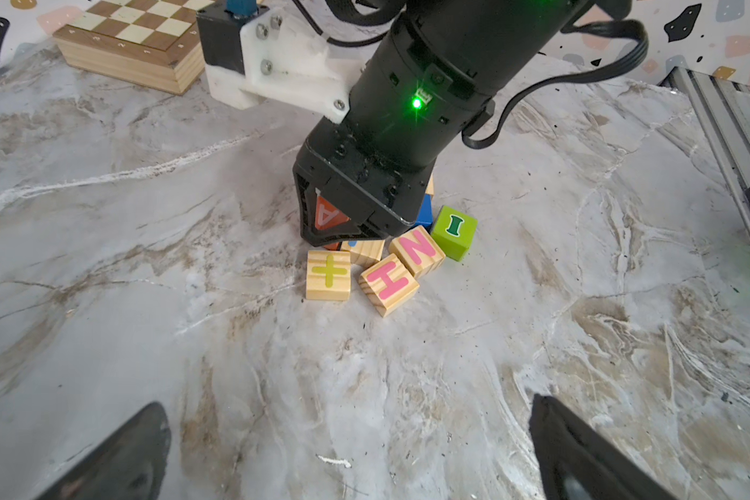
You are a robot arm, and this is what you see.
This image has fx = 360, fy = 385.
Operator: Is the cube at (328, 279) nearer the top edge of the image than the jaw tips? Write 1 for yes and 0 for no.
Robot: 1.
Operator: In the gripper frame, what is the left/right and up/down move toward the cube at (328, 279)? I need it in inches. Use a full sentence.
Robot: The in-plane displacement from the gripper axis to the cube at (328, 279) amounts to 0.6in left and 2.3in down.
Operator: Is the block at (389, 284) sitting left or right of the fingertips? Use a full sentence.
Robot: From the hand's current position, the block at (389, 284) is to the right.
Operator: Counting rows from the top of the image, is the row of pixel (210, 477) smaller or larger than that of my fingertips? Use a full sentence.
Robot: The row number is larger for pixel (210, 477).
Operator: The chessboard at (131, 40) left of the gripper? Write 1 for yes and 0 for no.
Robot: 1
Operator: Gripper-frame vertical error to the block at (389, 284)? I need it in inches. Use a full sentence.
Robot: The TCP, moving up or down in the end effector's frame to center on the block at (389, 284), needs to go 2.4in down.
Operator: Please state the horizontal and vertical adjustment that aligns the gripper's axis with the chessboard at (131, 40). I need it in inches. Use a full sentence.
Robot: The alignment correction needed for the chessboard at (131, 40) in the end effector's frame is 8.1in left and 2.8in up.
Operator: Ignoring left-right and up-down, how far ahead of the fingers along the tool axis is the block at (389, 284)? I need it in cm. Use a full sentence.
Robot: Counting only the direction the gripper points, the block at (389, 284) is ahead of the jaw tips by 13.4cm.
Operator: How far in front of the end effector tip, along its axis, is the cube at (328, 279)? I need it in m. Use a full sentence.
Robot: Measured along the approach axis, the fingertips are short of the cube at (328, 279) by 0.133m.
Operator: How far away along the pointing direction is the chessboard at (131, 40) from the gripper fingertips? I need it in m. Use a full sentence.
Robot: Only counting the approach direction, the chessboard at (131, 40) is forward of the fingertip plane by 0.306m.
